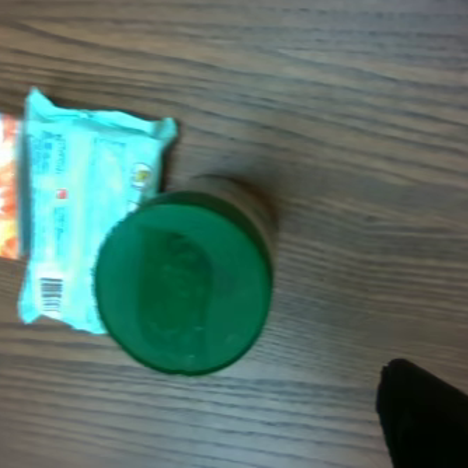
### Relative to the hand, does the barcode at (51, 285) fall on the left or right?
Left

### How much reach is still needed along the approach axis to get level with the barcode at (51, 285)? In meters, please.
0.133 meters

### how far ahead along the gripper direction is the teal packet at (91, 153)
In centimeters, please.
13.8 centimeters

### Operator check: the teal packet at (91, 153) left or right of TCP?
Left

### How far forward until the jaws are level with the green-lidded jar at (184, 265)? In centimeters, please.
6.6 centimeters

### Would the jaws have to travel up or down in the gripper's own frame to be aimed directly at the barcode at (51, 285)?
Down

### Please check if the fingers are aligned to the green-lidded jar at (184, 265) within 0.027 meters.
Yes

